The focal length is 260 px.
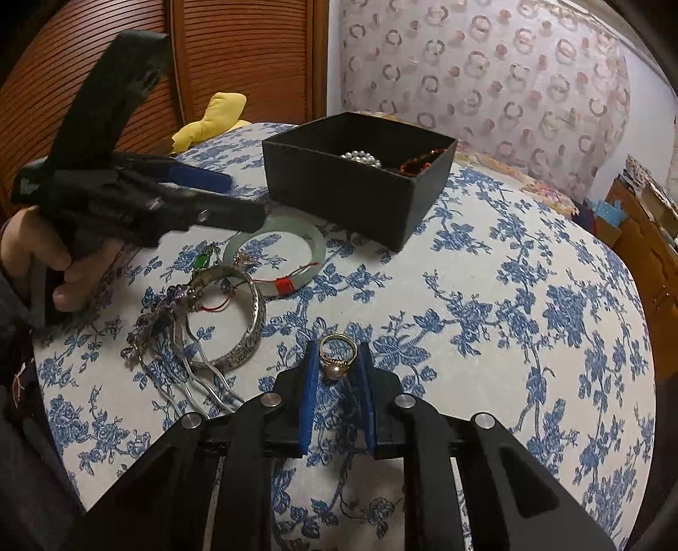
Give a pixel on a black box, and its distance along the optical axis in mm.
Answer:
(352, 191), 166 mm

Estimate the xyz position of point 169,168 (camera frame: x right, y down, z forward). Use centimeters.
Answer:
(-13.4, -9.4, 16.1)

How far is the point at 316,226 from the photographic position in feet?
0.647

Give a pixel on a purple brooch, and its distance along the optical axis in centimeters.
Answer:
[152, 320], 12.2 centimeters

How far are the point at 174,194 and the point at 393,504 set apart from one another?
0.168 meters

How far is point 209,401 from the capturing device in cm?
11.2

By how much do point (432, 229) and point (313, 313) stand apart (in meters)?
0.119

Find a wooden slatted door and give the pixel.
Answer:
(237, 55)

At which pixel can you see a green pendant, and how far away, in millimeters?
[201, 261], 168 millimeters

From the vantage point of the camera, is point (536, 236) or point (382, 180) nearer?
point (382, 180)

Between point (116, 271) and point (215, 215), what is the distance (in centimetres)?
14.4

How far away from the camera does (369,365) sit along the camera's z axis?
3.97 inches

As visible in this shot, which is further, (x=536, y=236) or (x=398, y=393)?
(x=536, y=236)

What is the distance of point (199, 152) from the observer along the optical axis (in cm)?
32.5

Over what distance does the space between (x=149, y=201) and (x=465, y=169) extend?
0.331 meters

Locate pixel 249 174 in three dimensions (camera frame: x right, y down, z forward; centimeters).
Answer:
(-9.7, -12.3, 25.8)

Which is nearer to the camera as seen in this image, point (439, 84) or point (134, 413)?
point (134, 413)

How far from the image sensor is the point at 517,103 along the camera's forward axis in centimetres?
114.8

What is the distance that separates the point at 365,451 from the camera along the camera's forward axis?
10.0cm

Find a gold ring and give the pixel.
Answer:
(337, 354)

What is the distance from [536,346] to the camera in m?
0.130

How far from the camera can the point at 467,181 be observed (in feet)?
0.856

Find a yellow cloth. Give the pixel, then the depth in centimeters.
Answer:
[212,119], 51.4 centimeters
